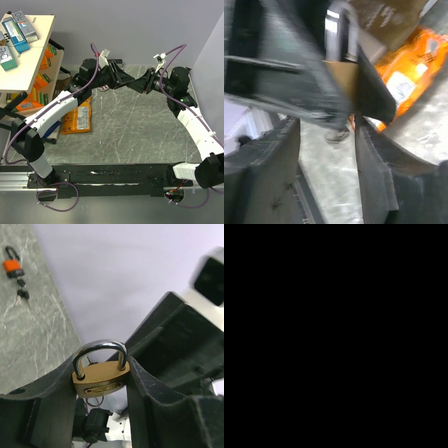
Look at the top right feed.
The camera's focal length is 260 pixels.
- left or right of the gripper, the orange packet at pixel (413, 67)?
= right
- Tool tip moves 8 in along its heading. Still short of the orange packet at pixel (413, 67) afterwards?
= Yes.
